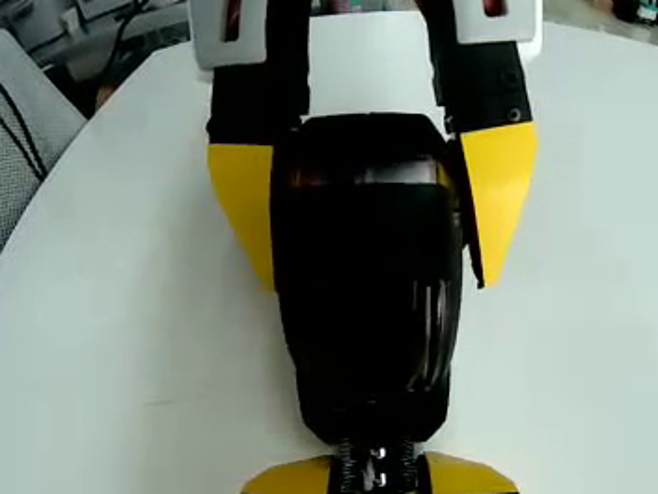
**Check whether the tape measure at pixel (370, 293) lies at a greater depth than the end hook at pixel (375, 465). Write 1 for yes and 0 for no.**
0

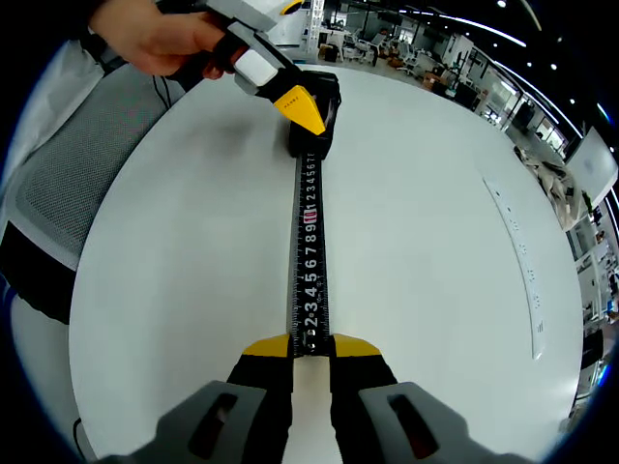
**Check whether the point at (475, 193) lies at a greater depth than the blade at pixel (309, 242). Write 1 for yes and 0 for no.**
1

